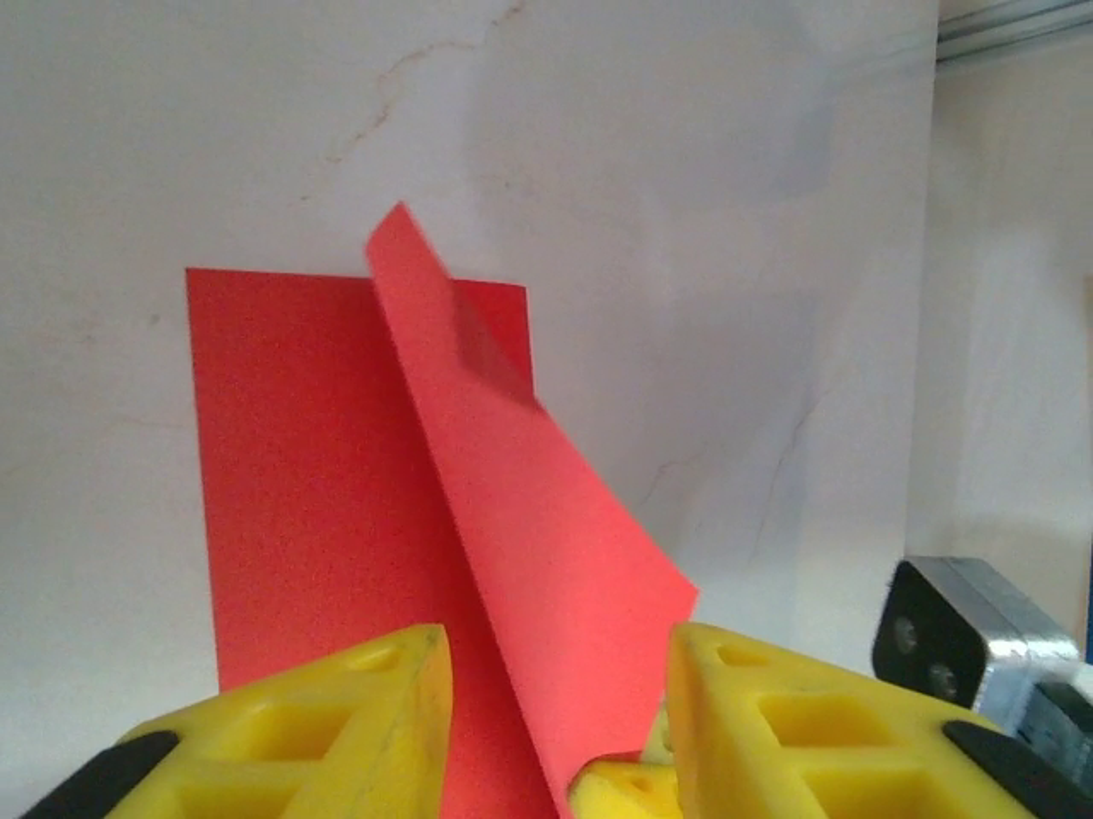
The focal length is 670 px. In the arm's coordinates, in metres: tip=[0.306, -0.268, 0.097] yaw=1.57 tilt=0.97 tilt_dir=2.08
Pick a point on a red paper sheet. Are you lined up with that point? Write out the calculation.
Red paper sheet: at (308, 476)
Spot straight below the gripper: (266, 567)
Error right in the image ~ 0.011 m
Error up in the image ~ 0.018 m
Image right, in the arm's axes = (cos(yaw), sin(yaw)) = (cos(1.57), sin(1.57)) = (0.001, 1.000)
Image up, in the arm's axes = (-sin(yaw), cos(yaw)) = (-1.000, 0.001)
Move = error right * image right + error up * image up = 0.011 * (0.001, 1.000) + 0.018 * (-1.000, 0.001) = (-0.018, 0.011) m
New position = tip + move = (0.306, -0.268) + (-0.018, 0.011) = (0.288, -0.257) m
Length of the move = sqrt((-0.018)**2 + 0.011**2) = 0.021 m
Lined up (within 0.02 m)? 0.021 >= 0.02, so no
